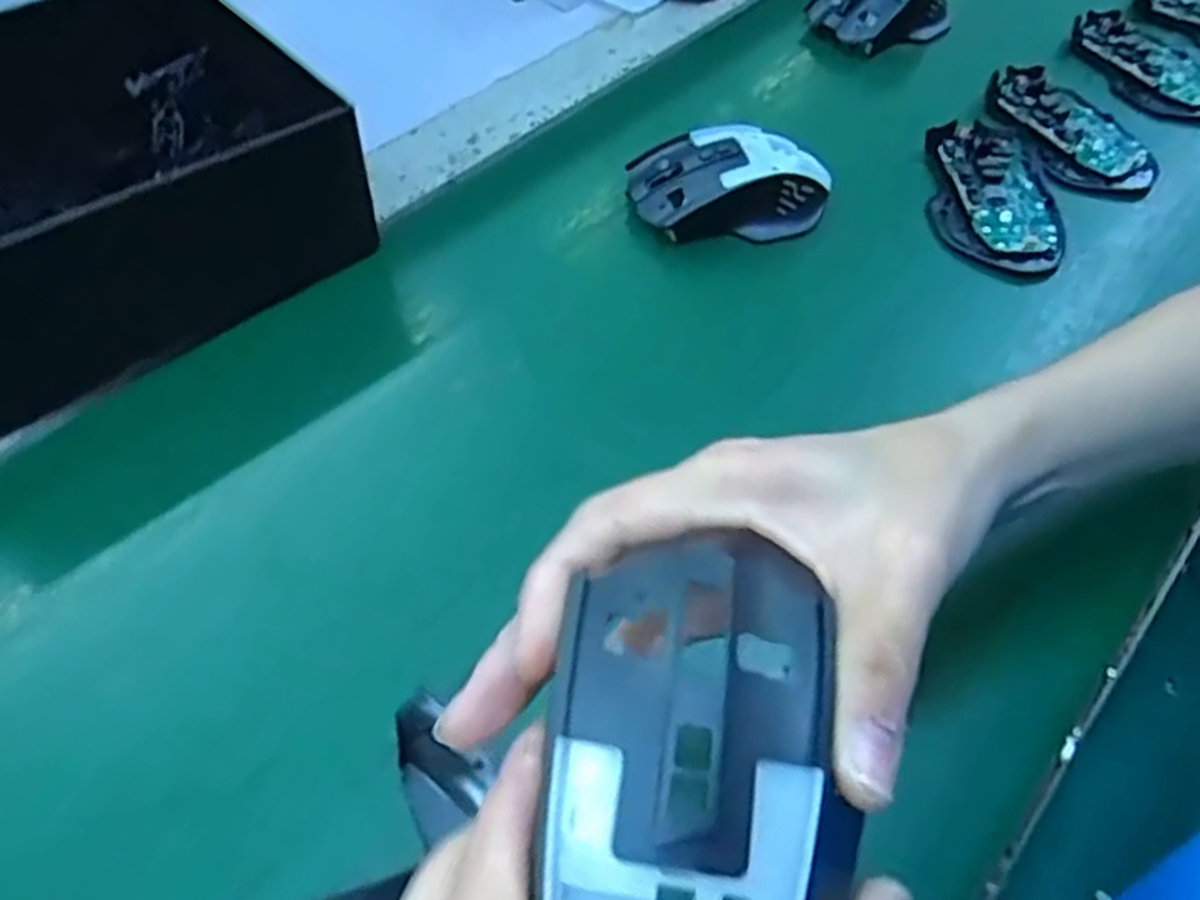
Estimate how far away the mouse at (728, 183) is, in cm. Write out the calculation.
Edges: (626, 180), (831, 184)
True size ≈ 11.4 cm
Size in the image = sqrt((831 - 626)^2 + (184 - 180)^2) = 205 px
Focal length ≈ 910 px
Depth = focal length * true size / size in the image = 910 * 11.4 / 205 = 50.6 cm
